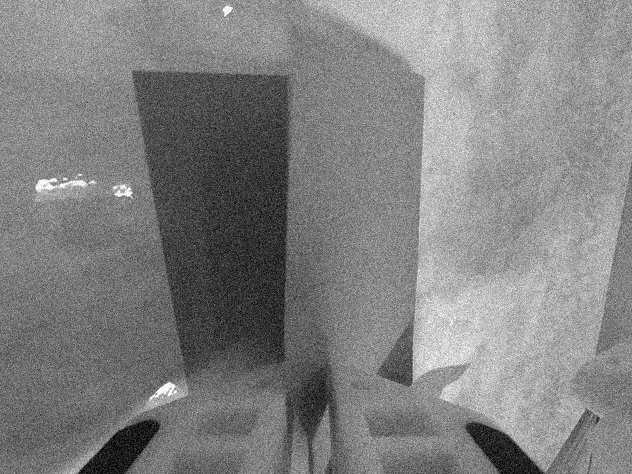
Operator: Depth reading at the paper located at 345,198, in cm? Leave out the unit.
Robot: 12.2
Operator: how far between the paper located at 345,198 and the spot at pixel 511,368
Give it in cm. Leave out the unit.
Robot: 22.2
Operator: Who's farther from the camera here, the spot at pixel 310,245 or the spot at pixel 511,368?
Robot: spot at pixel 511,368
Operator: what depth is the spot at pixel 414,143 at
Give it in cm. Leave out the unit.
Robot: 14.3
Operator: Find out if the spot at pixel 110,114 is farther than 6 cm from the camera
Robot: Yes.
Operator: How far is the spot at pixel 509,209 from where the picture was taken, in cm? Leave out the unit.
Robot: 21.7
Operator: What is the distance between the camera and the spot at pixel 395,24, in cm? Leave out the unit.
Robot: 12.7
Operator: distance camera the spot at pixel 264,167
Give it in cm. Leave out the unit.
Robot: 10.1
